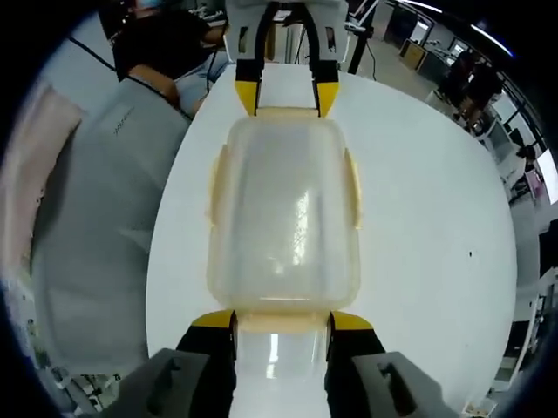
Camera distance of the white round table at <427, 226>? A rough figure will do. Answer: About 9 inches.
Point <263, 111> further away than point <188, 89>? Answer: No
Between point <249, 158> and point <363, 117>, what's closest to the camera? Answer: Point <249, 158> is nearer the lens.
